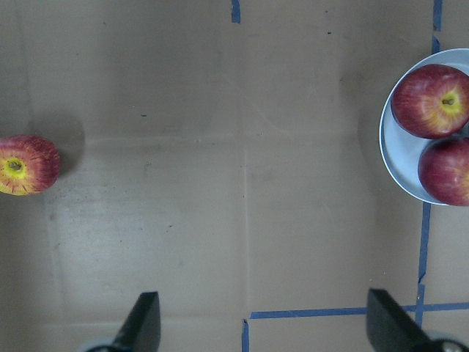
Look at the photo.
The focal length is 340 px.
Which way does the plate @ (403, 148) travel if it's shoved outward, away from the photo's middle, left or right?
right
Would a small move of the gripper to the camera's right take it farther from the apple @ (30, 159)?
yes
